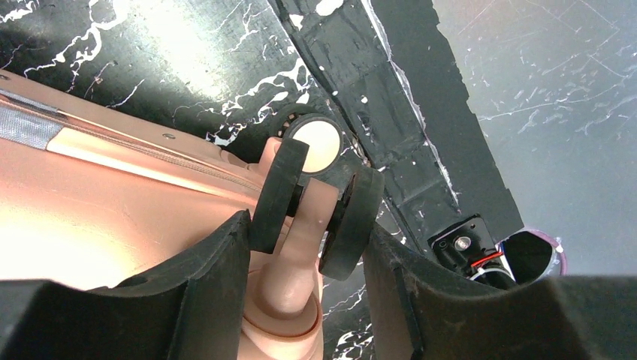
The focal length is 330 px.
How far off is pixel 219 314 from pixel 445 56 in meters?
0.311

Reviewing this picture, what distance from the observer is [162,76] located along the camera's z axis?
0.949 feet

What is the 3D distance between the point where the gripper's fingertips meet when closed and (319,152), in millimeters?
170

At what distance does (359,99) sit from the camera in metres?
0.319

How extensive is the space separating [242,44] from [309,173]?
13.3 cm

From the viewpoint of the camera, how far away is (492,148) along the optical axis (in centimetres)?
35.3

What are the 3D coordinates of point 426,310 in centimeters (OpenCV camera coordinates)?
(2.4, 2.7, 6.9)

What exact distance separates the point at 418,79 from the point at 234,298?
0.917ft

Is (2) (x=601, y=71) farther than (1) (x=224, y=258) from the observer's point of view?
Yes

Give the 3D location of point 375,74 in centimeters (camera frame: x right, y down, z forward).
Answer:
(6.1, -10.4, 31.2)

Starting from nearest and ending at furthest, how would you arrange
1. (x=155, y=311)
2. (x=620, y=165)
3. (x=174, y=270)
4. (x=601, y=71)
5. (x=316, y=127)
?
(x=155, y=311), (x=174, y=270), (x=316, y=127), (x=601, y=71), (x=620, y=165)

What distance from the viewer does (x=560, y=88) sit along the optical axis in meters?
0.337

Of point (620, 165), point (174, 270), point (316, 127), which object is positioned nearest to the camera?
point (174, 270)

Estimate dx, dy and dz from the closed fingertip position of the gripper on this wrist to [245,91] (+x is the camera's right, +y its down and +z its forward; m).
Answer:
(-0.061, -0.104, 0.153)

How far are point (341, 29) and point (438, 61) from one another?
0.099 meters

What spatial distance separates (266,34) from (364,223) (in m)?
0.226

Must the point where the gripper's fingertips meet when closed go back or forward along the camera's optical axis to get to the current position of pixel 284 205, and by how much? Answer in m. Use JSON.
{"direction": "back", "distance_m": 0.021}

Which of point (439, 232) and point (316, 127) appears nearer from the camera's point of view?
point (316, 127)

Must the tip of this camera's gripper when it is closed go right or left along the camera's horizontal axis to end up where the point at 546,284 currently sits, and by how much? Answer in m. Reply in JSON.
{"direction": "right", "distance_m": 0.030}

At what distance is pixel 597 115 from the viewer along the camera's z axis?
354mm

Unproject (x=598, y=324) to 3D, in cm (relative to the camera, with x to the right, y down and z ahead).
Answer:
(2.8, 1.4, 3.2)

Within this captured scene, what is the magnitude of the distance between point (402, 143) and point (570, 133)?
19.5cm

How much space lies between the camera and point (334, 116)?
32.2 cm

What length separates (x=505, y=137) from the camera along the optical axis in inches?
13.78

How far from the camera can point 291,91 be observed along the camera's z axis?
307mm

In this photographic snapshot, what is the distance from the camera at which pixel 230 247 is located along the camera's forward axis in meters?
0.107

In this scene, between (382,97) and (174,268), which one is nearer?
(174,268)
